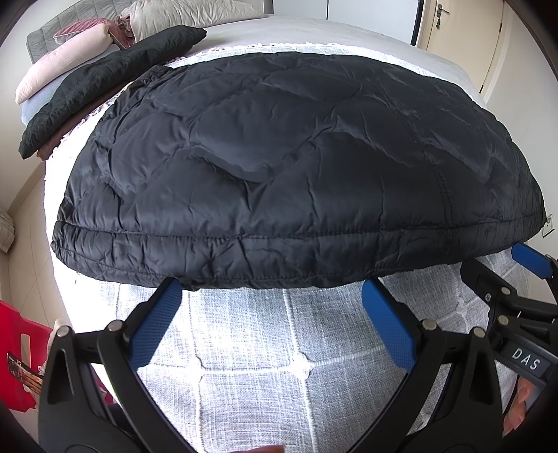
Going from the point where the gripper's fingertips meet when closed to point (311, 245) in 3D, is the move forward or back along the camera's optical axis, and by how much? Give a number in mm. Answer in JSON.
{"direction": "back", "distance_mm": 27}

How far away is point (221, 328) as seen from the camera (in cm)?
13.1

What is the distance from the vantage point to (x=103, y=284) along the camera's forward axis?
14.3 cm

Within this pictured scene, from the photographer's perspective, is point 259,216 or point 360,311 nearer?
point 259,216

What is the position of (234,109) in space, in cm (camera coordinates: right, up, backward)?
(-2.5, 7.7, -13.1)

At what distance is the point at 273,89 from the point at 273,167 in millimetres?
82

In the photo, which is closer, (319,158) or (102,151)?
(319,158)

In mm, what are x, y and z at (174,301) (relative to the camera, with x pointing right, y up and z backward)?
(-53, -43, -103)

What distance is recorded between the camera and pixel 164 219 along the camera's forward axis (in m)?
0.107

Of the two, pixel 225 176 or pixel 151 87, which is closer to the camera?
pixel 225 176

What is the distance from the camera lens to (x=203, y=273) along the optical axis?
111 millimetres

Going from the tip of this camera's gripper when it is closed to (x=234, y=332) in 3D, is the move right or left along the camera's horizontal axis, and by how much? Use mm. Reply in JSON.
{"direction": "left", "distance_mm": 25}

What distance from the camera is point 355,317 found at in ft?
0.429

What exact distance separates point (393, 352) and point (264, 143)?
0.124m

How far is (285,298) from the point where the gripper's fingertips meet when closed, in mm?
23

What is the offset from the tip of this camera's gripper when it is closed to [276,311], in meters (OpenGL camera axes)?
(0.004, -0.026, -0.006)

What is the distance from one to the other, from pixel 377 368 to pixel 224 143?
0.586ft

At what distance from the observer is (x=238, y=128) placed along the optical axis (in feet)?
0.402

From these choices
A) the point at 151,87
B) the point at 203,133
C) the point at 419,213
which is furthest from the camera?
the point at 151,87

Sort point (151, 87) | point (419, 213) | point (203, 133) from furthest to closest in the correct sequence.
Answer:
1. point (151, 87)
2. point (203, 133)
3. point (419, 213)

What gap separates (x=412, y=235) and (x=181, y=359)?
16.7 cm

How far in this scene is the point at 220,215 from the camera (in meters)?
0.103

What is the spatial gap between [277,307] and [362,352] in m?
0.068

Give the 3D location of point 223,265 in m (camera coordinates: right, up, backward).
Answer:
(-0.025, -0.023, -0.110)

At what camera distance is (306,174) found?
0.105 metres

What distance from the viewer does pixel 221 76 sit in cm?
16.6
